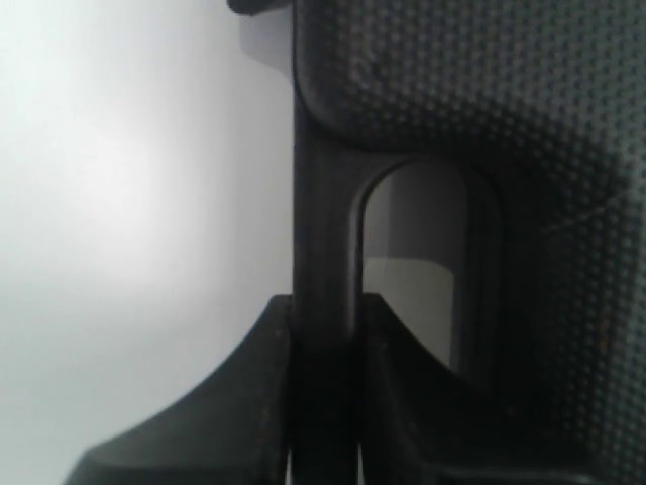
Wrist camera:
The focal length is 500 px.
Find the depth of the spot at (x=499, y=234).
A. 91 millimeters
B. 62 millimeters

A.

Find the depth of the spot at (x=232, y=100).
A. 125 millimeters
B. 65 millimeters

A.

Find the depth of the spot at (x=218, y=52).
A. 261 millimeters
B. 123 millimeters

B.

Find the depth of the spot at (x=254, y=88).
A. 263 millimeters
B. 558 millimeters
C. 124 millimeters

C.

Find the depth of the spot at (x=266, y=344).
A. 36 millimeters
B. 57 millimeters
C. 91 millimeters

C.

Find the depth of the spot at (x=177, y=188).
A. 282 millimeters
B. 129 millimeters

B.

